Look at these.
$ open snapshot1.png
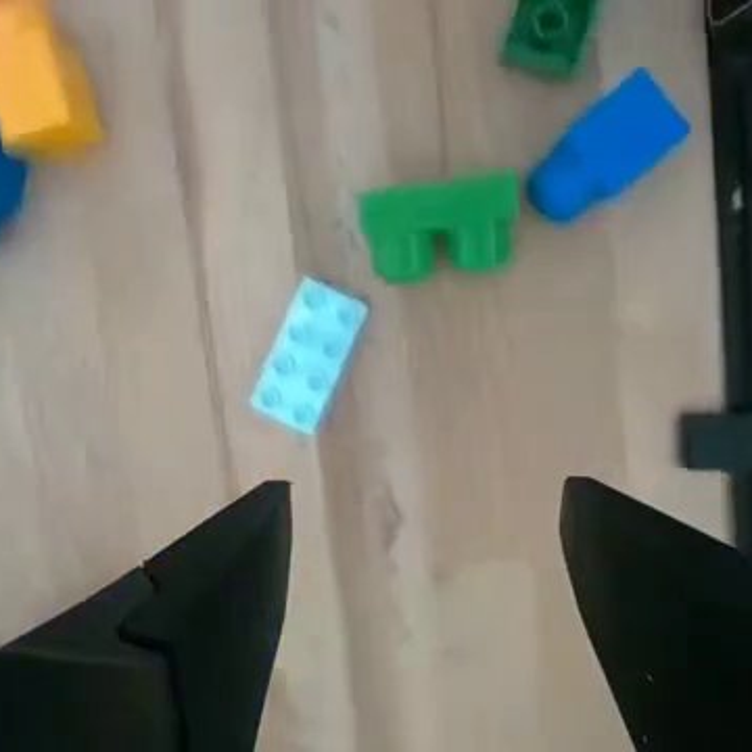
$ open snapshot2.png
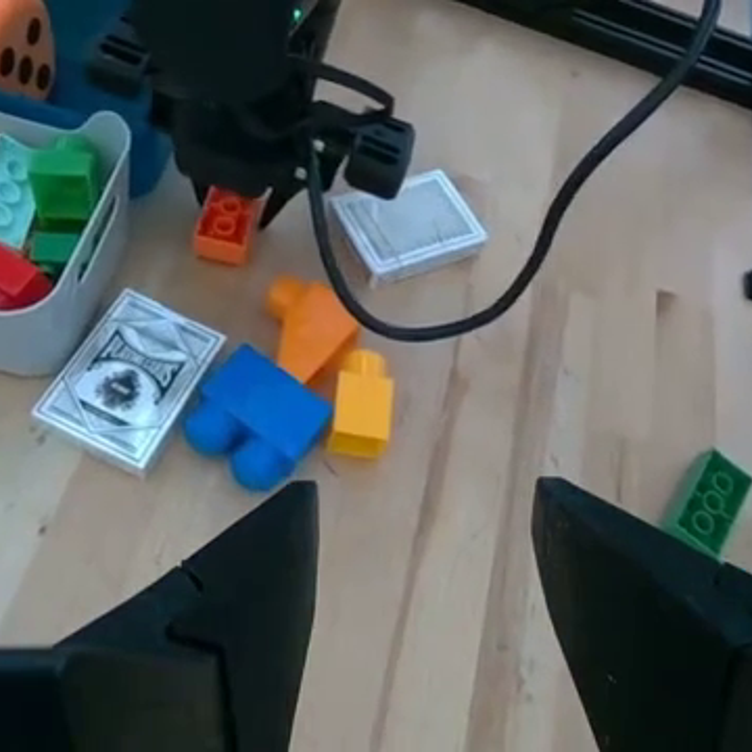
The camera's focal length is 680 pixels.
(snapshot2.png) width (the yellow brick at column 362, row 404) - 0.032 metres
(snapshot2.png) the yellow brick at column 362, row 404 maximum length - 0.061 metres
